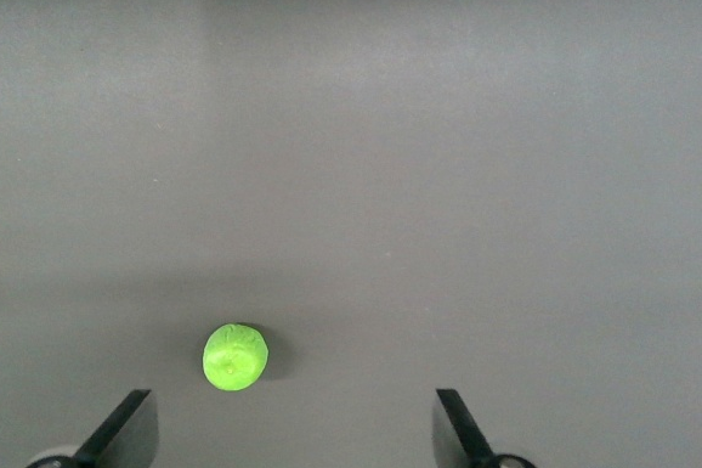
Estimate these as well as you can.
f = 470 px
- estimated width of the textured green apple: 7.1 cm
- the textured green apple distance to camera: 54.2 cm
